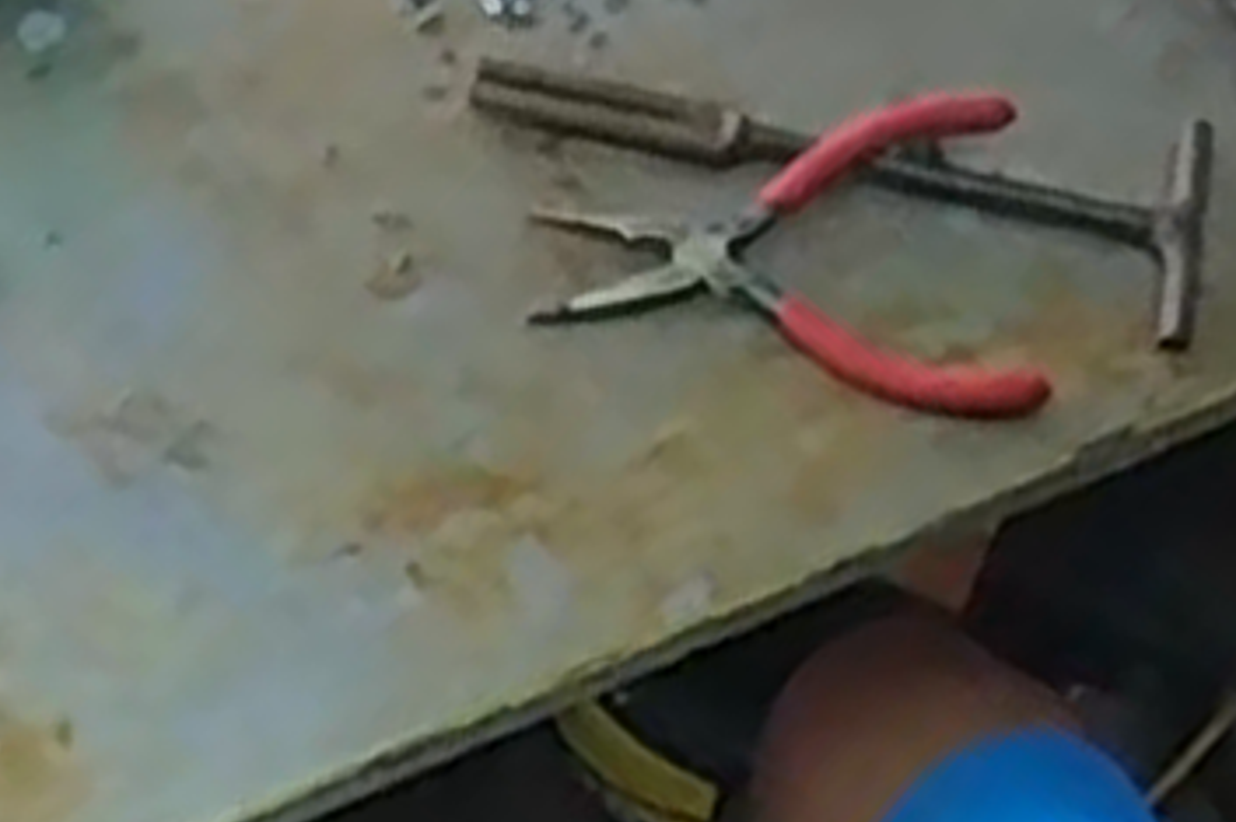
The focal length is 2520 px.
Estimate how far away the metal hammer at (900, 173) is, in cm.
77.7
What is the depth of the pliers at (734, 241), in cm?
74.3
